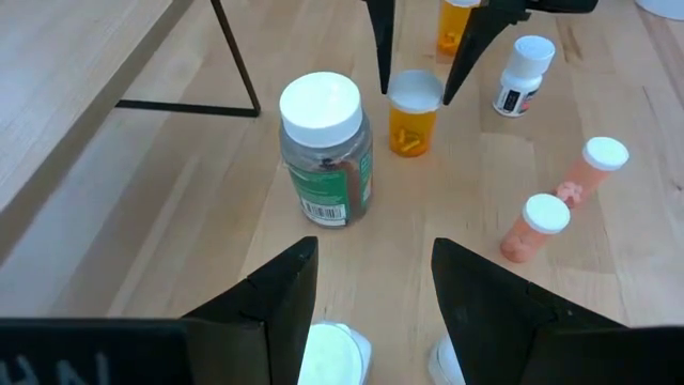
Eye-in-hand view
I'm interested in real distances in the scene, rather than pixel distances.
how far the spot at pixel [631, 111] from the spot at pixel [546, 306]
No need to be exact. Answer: approximately 41 centimetres
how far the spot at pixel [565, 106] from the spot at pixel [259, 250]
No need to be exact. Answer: approximately 35 centimetres
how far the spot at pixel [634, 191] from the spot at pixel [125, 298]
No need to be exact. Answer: approximately 44 centimetres
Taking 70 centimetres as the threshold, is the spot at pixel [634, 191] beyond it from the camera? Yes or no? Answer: no
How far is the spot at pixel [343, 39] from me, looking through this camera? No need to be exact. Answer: approximately 47 centimetres
